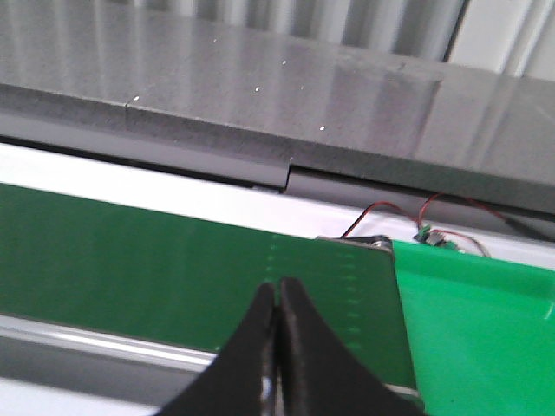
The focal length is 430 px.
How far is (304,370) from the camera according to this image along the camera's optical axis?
72mm

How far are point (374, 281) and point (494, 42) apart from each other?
88.3cm

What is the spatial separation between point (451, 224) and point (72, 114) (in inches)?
21.38

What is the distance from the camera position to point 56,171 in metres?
0.580

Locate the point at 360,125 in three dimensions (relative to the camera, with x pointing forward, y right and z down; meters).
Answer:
(0.631, 0.126, -0.107)

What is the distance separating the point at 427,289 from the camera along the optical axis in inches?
19.02

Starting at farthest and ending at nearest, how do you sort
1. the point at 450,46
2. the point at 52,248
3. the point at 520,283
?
the point at 450,46 > the point at 520,283 > the point at 52,248

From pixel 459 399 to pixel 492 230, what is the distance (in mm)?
312

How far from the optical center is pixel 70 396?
13.06 inches

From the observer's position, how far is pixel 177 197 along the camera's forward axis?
571 mm

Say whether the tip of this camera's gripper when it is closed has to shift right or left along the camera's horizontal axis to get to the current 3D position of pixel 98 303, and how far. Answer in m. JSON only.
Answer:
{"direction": "left", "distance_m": 0.134}

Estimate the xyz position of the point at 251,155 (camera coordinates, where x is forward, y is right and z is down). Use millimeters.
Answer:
(577, -31, -57)

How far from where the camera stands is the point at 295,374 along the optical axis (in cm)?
7.3

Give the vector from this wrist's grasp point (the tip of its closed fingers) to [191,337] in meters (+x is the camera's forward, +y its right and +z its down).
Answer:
(0.190, -0.063, 0.068)

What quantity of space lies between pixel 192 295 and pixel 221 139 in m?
0.278

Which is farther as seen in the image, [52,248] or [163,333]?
[52,248]

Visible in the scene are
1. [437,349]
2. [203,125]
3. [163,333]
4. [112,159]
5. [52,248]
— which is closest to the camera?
[163,333]

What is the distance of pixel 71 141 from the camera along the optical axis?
1.997 ft

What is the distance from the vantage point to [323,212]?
0.591m

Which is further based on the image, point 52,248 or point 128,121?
point 128,121

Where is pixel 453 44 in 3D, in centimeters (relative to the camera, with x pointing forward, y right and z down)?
(102.2, 42.5, -36.4)

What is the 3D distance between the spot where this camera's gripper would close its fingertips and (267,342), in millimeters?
35

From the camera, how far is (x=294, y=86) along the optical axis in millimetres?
740

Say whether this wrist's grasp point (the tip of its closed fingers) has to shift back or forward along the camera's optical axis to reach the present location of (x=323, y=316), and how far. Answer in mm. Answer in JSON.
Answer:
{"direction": "forward", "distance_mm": 223}

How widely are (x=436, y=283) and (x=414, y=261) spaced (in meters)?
0.035

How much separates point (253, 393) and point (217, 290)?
0.950 feet

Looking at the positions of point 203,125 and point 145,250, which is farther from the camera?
point 203,125
